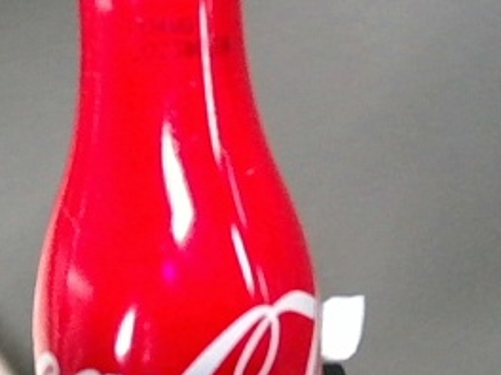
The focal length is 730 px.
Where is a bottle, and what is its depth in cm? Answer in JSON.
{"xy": [175, 298], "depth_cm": 10.4}
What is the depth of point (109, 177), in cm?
10.7
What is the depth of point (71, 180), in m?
0.11
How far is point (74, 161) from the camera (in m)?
0.11
